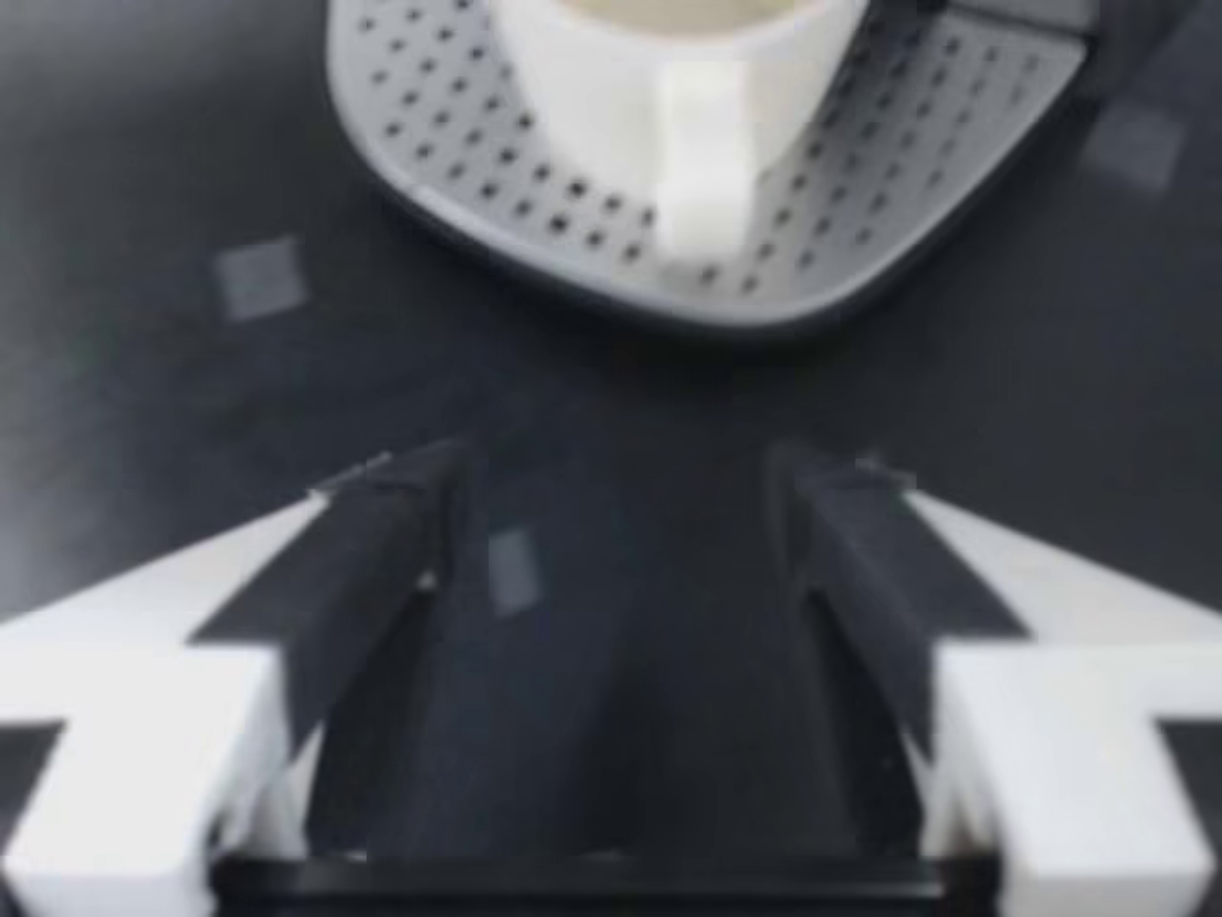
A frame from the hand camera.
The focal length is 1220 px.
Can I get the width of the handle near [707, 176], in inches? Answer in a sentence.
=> The handle near [707, 176] is roughly 0.6in across.
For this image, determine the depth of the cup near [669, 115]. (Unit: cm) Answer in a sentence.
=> Along the camera's viewing axis, the cup near [669, 115] is 20.0cm out.
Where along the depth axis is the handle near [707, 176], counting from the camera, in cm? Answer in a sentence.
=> Seen from the camera, the handle near [707, 176] lies at a depth of 20.1cm.
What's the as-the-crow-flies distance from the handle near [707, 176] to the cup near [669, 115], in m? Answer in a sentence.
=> distance from the handle near [707, 176] to the cup near [669, 115] is roughly 0.012m
